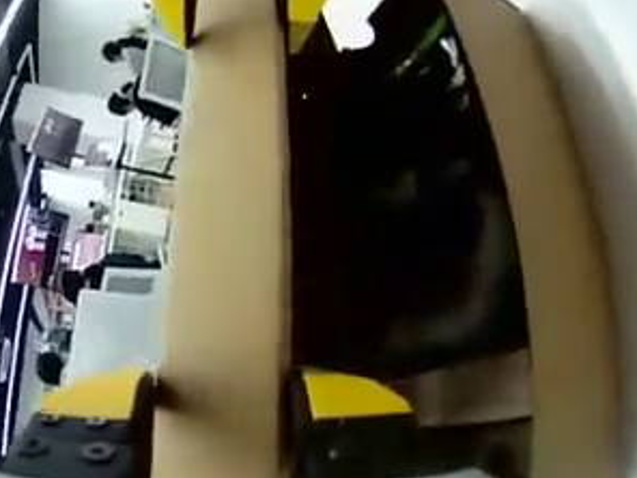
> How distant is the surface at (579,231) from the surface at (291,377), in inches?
5.1 inches.
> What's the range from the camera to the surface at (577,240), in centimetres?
16.4 centimetres.
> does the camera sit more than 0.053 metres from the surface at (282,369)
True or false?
True.
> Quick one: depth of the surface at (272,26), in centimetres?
16.6 centimetres.
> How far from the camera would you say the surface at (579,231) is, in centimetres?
16.6 centimetres.
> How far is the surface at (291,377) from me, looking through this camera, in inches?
4.6 inches.
